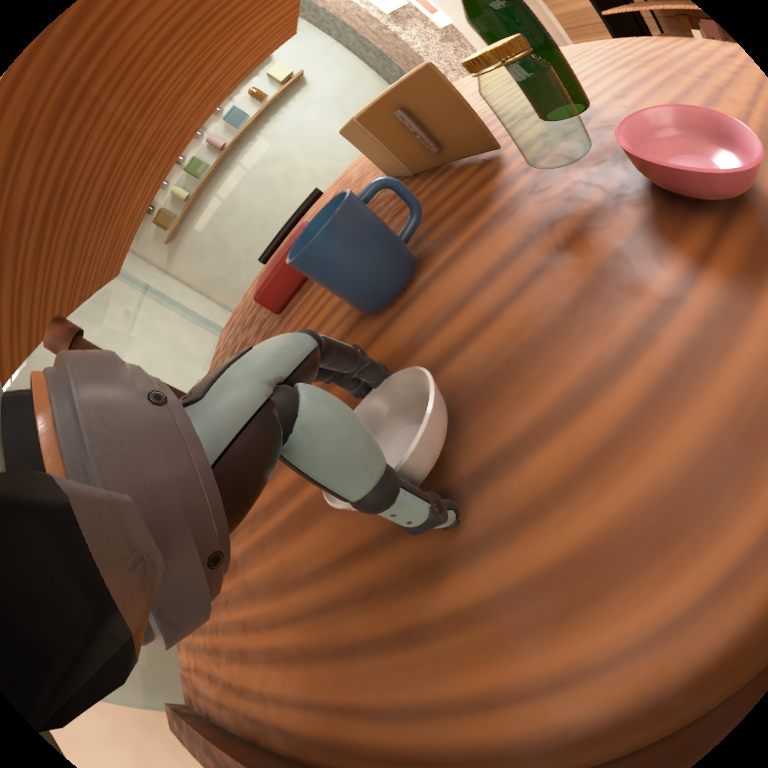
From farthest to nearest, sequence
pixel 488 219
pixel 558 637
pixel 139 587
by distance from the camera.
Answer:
pixel 488 219 → pixel 558 637 → pixel 139 587

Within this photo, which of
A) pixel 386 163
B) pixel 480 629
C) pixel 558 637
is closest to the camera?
pixel 558 637

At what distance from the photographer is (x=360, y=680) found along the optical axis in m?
0.10

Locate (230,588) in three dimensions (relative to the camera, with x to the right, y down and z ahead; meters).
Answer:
(-0.167, 0.223, 0.238)

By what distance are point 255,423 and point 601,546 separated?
0.390 ft

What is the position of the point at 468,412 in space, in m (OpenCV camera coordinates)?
(0.043, 0.014, 0.145)

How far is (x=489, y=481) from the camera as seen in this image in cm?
12.1

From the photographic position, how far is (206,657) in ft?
0.72

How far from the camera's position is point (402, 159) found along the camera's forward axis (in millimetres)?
327

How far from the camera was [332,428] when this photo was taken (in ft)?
0.26

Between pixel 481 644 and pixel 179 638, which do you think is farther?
pixel 481 644

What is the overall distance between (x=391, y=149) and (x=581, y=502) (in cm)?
43.4

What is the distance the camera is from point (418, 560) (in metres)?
0.12

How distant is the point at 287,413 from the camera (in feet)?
0.24

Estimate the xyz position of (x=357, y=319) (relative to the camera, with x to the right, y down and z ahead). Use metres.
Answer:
(-0.025, -0.060, 0.272)

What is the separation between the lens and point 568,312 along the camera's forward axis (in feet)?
0.41

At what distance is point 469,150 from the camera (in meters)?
0.25

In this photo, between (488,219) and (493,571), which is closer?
(493,571)

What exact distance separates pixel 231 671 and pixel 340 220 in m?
0.44

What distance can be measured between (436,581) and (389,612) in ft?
0.11

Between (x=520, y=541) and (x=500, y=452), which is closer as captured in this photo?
(x=520, y=541)

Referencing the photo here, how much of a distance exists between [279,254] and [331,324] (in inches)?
10.60
